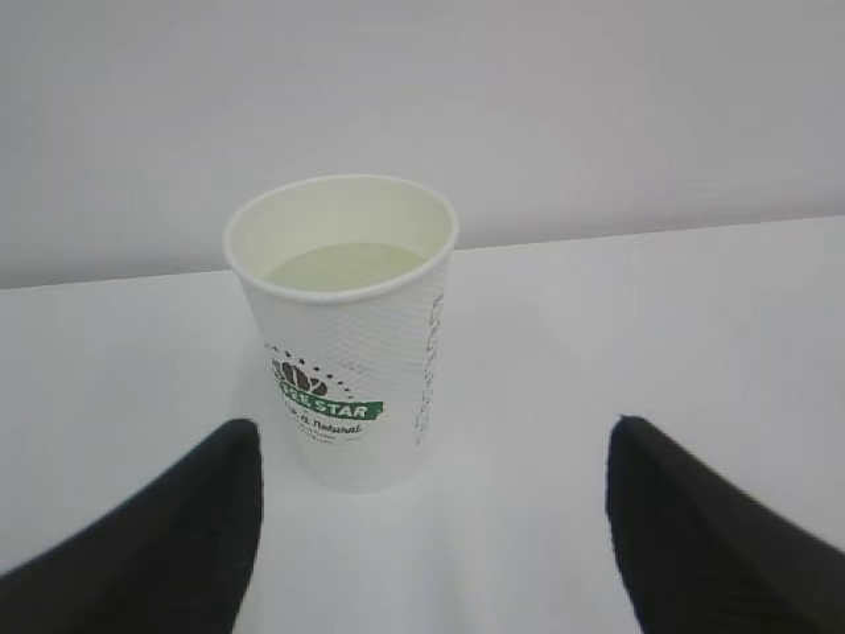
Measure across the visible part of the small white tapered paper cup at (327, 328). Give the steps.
Physical span ≈ 12.5 cm
Endpoints: (307, 467), (349, 176)
Span in the image = √((349 - 307)² + (467 - 176)²) = 294 px
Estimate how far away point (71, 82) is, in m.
0.345
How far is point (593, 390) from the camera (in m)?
0.326
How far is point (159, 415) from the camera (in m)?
0.319
